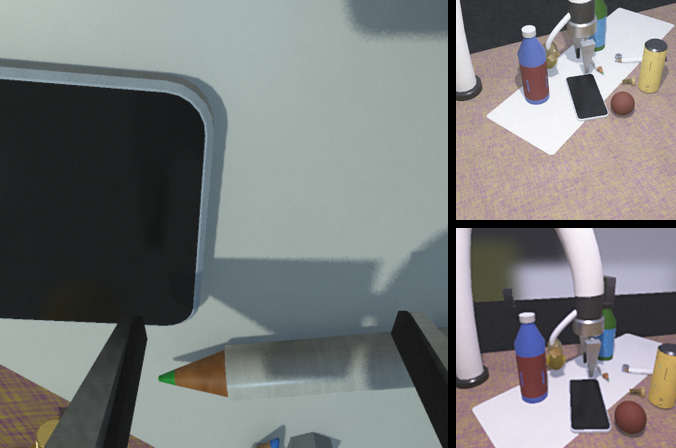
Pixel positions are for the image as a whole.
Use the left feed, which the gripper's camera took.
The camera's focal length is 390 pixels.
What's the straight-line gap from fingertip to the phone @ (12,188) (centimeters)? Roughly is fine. The phone @ (12,188) is 7 cm away.
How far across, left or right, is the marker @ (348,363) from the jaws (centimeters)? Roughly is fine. For the marker @ (348,363): 3 cm right.
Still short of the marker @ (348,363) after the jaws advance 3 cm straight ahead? No.
